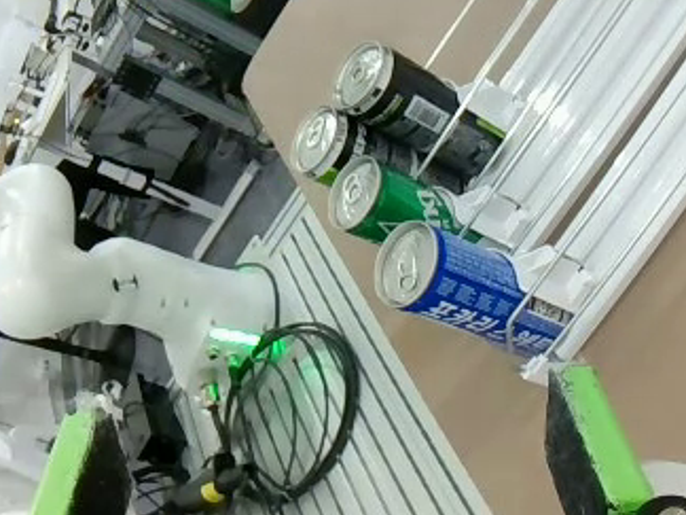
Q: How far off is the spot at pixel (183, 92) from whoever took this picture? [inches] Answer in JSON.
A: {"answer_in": 106}
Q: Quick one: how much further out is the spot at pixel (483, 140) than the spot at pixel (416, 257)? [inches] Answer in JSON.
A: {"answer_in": 6}
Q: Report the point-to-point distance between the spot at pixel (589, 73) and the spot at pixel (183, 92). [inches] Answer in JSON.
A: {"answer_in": 91}
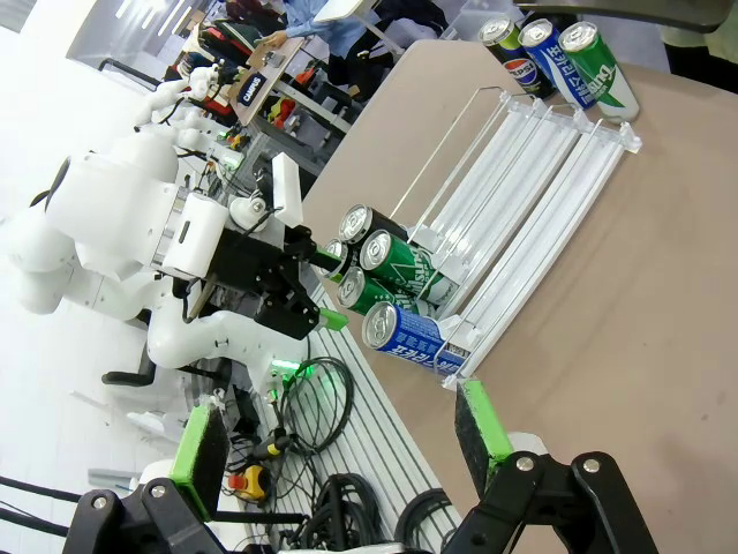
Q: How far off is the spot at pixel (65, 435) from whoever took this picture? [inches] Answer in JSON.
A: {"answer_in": 91}
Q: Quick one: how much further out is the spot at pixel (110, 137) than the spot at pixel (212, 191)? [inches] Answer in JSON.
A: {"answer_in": 23}
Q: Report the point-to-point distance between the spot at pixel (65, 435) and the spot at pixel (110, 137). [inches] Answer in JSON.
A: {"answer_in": 105}
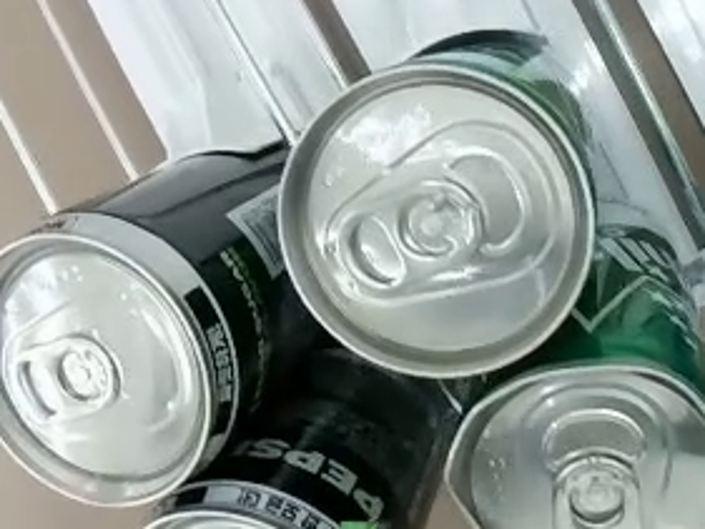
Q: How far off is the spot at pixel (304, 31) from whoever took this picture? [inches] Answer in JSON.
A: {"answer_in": 11}
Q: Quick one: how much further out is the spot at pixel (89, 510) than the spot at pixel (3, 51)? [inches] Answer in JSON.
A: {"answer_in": 2}
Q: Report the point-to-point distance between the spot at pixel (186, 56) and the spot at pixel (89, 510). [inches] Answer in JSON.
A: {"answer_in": 8}
